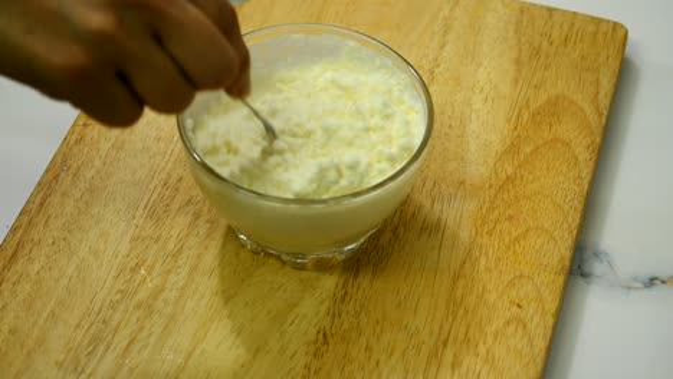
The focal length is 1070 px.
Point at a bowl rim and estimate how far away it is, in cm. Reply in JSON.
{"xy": [347, 195], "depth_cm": 44.6}
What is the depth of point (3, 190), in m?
0.566
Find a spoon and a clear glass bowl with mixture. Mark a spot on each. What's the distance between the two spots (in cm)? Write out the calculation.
Spoon: at (262, 119), depth ≈ 47.1 cm
Clear glass bowl with mixture: at (305, 214), depth ≈ 44.9 cm
Offset in the image plane ≈ 4.6 cm
Depth offset = 47.1 − 44.9 = 2.2 cm
Straight-line distance = √(offset in the image plane² + depth offset²) = √(4.6² + 2.2²) = 5.1 cm
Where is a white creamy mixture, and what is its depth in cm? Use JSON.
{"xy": [315, 128], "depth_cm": 48.0}
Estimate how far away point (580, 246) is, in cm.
53.5
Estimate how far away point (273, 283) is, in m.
0.501
